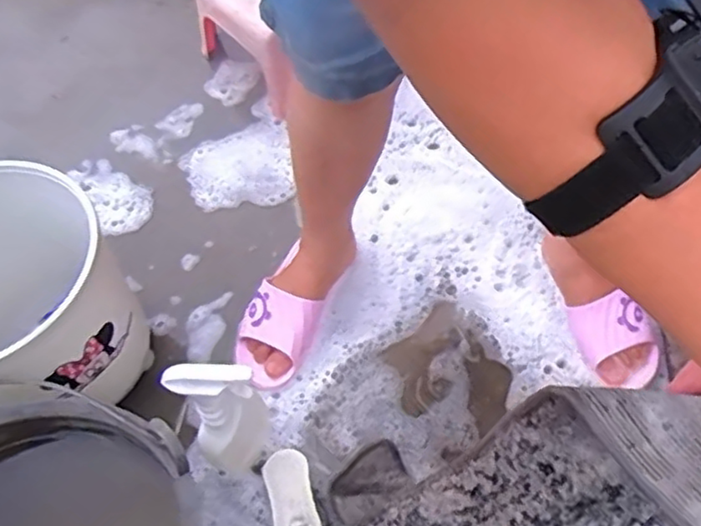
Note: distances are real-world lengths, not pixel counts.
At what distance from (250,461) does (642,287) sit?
666 millimetres

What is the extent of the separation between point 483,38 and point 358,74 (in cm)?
34.5

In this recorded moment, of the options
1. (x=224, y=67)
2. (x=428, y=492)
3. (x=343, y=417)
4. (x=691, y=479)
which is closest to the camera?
(x=691, y=479)

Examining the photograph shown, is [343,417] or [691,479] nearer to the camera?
[691,479]

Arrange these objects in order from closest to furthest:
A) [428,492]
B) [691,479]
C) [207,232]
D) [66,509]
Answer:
[691,479], [428,492], [66,509], [207,232]

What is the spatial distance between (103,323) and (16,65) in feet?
2.228

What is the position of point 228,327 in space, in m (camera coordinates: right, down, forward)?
(-0.161, 0.086, 0.912)

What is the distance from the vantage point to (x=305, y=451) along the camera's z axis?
826 millimetres

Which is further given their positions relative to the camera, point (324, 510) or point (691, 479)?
point (324, 510)

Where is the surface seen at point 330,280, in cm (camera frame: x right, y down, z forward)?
(-2.4, 2.2, 86.6)

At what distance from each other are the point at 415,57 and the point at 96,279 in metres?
0.560

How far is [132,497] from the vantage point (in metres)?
0.775

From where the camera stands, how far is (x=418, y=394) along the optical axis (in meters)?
0.844

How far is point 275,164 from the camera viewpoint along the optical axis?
1048 millimetres

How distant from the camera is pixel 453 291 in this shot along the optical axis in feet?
2.991

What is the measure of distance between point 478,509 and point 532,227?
490mm

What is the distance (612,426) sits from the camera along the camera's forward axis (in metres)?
0.371

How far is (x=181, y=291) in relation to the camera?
940 millimetres

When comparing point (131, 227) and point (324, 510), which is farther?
point (131, 227)

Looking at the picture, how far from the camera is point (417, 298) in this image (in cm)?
91.0

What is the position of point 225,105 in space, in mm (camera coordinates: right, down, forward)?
(-204, -261, 1114)

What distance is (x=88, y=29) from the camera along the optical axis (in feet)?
4.053

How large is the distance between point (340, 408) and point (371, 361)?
0.073 metres
